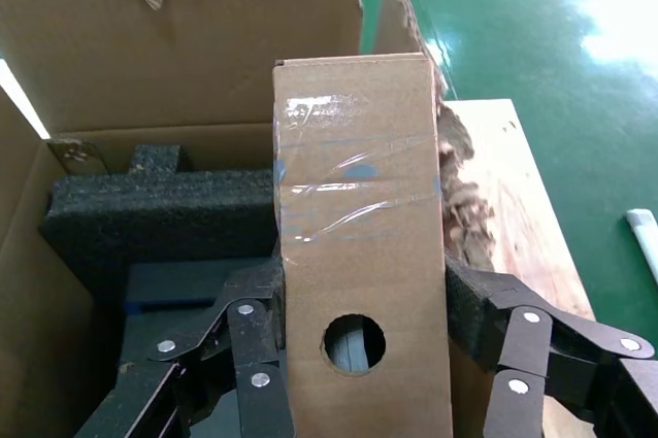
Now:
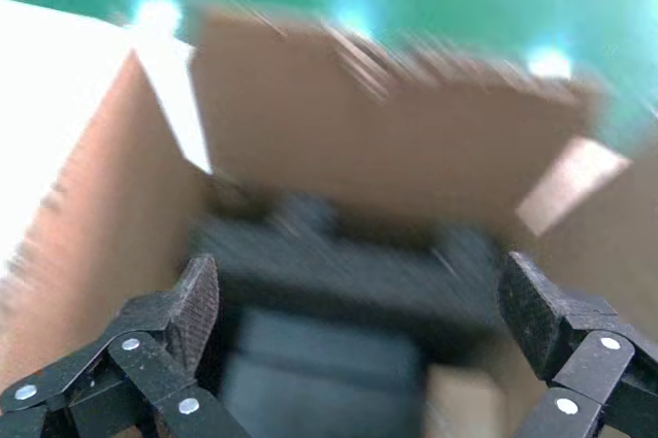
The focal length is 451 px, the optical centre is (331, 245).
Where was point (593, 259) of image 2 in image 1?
hidden
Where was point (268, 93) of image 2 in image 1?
[67, 39]
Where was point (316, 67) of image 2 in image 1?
[96, 0]
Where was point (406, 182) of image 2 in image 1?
[232, 103]
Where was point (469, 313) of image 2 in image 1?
hidden
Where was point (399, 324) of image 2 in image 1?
[268, 239]
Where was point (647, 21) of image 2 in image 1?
out of view
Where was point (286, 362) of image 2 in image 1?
[181, 309]
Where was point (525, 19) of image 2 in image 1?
out of view
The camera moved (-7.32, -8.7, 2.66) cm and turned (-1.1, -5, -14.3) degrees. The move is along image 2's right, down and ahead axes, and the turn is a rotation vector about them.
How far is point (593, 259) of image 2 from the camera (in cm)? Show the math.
Same point in image 1: hidden, so can't triangulate
Depth by eye ≈ 29.4 cm
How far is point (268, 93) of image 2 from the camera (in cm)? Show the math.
Same point in image 1: (67, 39)
Lens distortion: small
With the camera's turn undone = (67, 39) rotated by (1.1, 5, 14.3) degrees = (172, -15)
Parallax in y = -15 − 93 = -108 px
Pixels from centre = -15 − 245 = -260 px
Depth = (focal length × move down − pixels from centre × move ahead) ÷ parallax = (451 × (-8.7) − (-260) × 2.66) ÷ (-108) = (-3923.7 − (-691.6)) ÷ (-108) = -3232.1 ÷ (-108) = 29.9 cm
